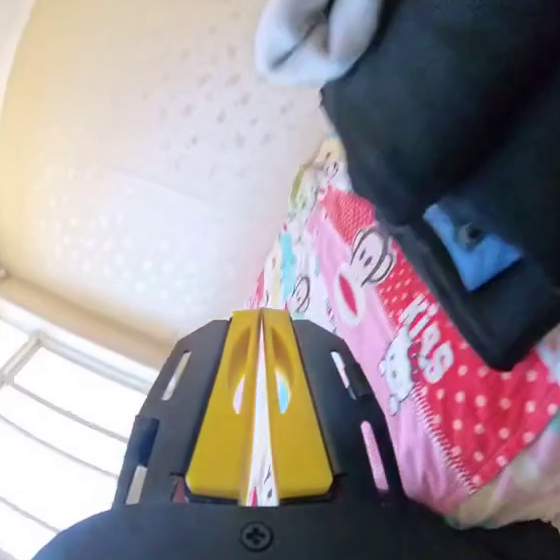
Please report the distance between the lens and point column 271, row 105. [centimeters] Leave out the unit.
151.5
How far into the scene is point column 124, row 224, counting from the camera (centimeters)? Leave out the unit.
190.2
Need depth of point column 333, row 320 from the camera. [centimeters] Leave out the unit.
61.0
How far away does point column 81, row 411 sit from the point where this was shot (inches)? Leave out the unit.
70.6
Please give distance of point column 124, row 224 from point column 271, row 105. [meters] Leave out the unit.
1.312
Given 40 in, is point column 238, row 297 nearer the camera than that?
nope
